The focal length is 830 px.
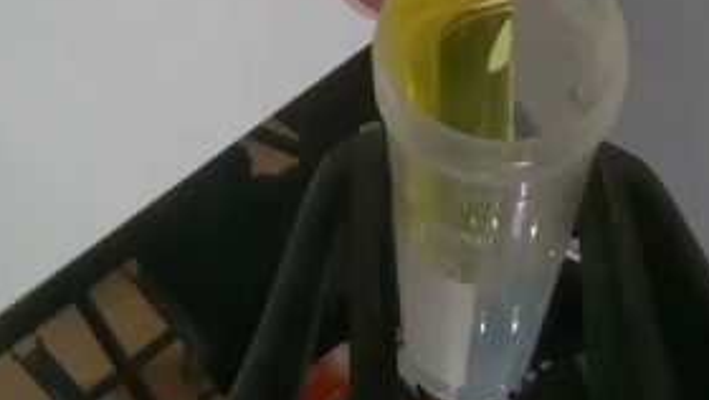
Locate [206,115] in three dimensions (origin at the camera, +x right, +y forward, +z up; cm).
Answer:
(-6.4, 37.0, 3.7)

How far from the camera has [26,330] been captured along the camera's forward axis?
0.889m

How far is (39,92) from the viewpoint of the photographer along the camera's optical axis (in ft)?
0.975

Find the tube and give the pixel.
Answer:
(484,168)

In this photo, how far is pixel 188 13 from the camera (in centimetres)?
31.5

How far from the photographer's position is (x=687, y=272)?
92mm

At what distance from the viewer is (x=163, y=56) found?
1.061ft

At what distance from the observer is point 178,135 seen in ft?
1.207

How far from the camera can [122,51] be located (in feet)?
1.009

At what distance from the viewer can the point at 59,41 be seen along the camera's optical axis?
28.6 cm

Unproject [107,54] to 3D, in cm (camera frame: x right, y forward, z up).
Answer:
(-8.8, 30.4, 5.3)
